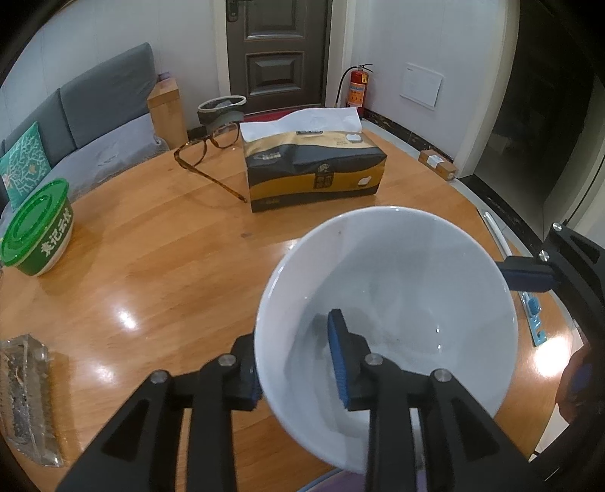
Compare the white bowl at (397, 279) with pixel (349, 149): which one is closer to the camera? the white bowl at (397, 279)
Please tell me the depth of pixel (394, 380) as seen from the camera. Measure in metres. 0.065 metres
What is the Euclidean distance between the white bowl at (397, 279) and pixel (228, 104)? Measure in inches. 53.6 inches
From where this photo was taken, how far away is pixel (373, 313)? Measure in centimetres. 13.5 centimetres
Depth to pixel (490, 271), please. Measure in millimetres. 89 millimetres
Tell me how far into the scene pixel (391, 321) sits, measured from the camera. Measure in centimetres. 13.3 centimetres
